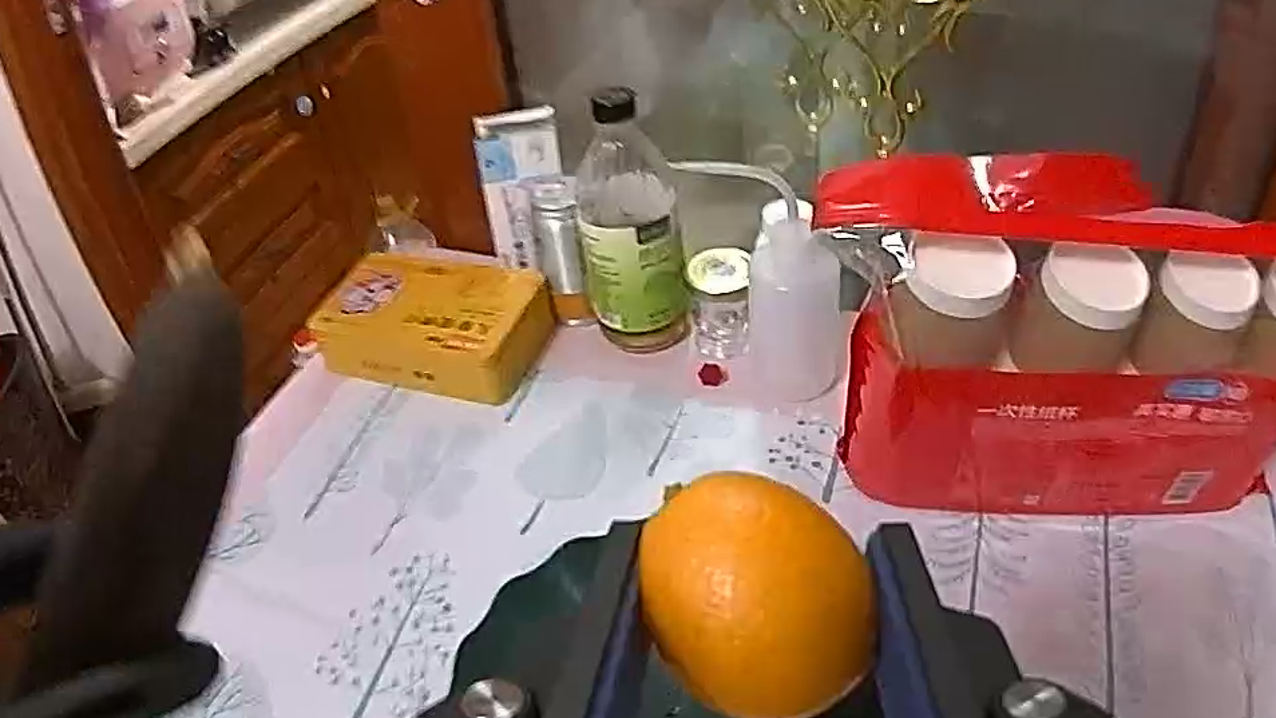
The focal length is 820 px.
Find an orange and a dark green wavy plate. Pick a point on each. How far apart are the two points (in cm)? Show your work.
Orange: at (757, 596), depth ≈ 10.1 cm
Dark green wavy plate: at (516, 614), depth ≈ 42.7 cm
Offset in the image plane ≈ 18.5 cm
Depth offset = 42.7 - 10.1 = 32.6 cm
Straight-line distance = √(offset in the image plane² + depth offset²) = √(18.5² + 32.6²) = 37.5 cm
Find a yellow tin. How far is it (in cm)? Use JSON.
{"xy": [428, 328], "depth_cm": 57.7}
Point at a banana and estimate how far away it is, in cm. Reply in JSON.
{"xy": [146, 480], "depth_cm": 12.1}
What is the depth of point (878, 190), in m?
0.379
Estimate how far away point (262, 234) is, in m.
1.337
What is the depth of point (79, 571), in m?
0.110
